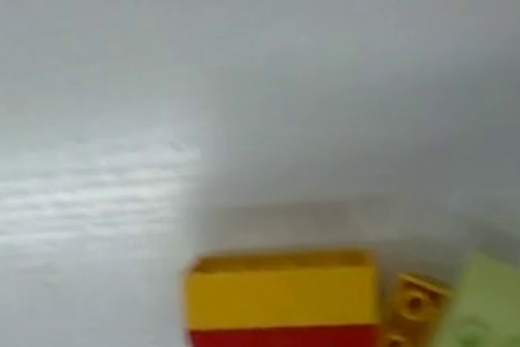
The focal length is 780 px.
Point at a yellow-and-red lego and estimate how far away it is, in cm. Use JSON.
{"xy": [288, 314], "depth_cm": 25.6}
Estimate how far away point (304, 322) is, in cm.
25.6
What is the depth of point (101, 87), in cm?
28.6
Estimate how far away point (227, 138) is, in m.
0.28
